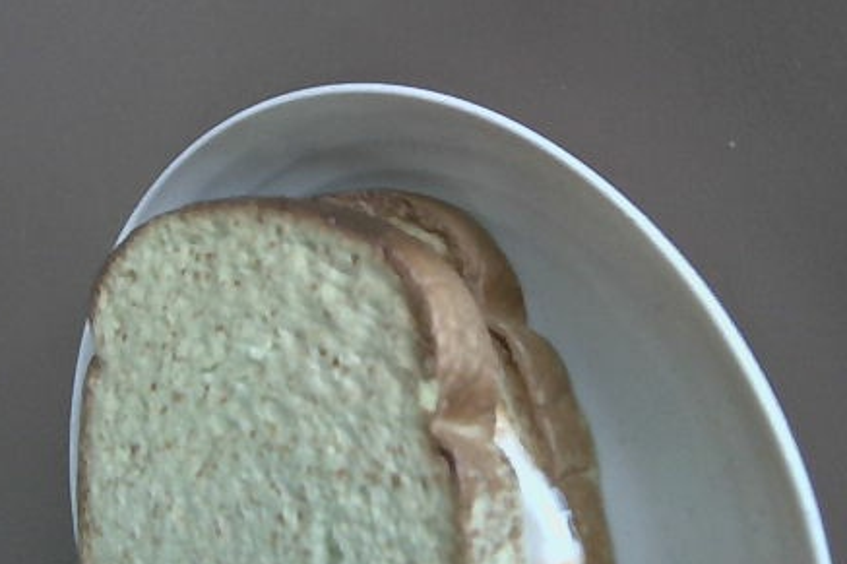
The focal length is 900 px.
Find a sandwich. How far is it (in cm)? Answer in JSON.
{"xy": [340, 460], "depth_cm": 14.5}
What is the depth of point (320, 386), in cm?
14.8
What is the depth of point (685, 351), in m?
0.16
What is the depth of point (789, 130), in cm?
16.4
